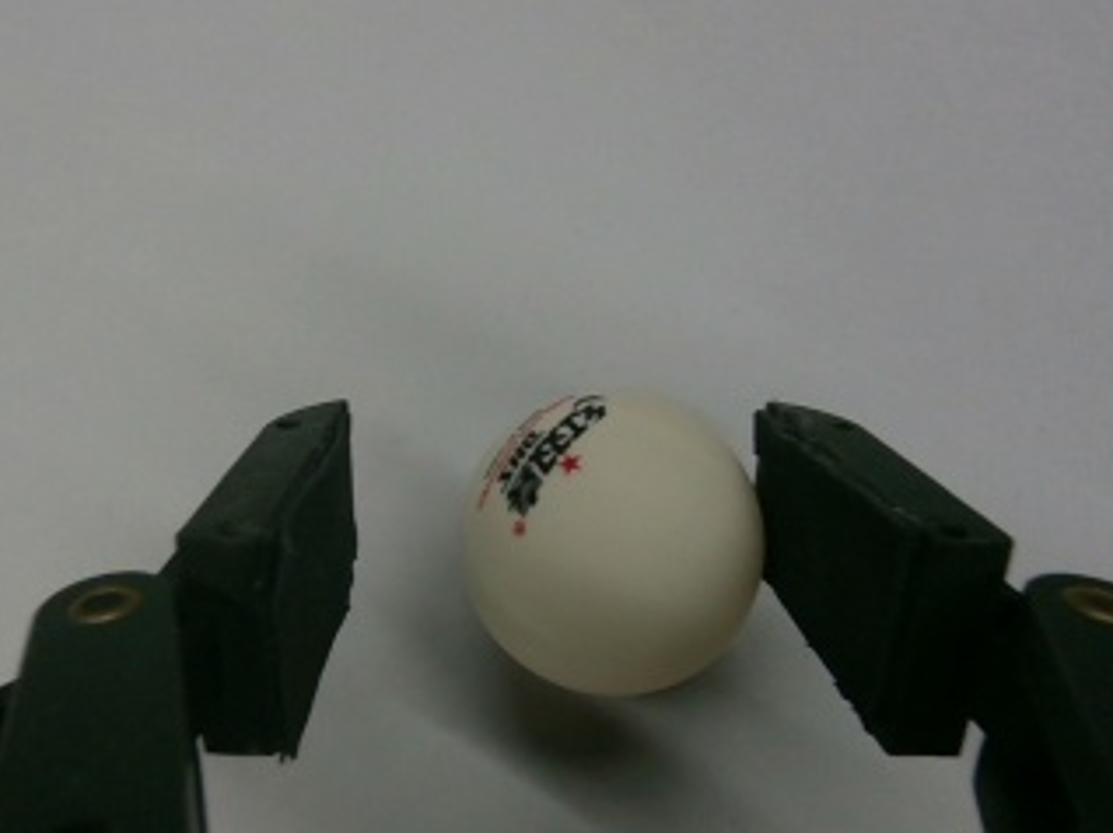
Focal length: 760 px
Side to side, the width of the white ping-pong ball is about 31 millimetres.
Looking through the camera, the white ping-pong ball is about 87 millimetres away.
